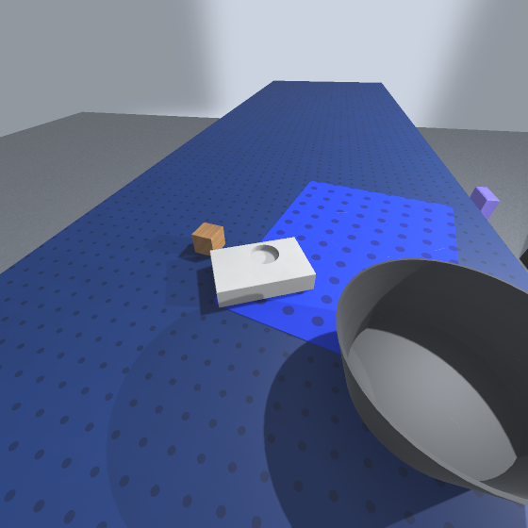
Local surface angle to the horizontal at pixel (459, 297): 74°
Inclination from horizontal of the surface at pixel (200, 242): 90°
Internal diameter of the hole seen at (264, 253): 3 cm
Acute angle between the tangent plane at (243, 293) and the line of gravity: 0°
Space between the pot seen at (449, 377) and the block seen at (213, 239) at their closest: 15 cm
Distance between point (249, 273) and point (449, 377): 17 cm
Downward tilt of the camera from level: 41°
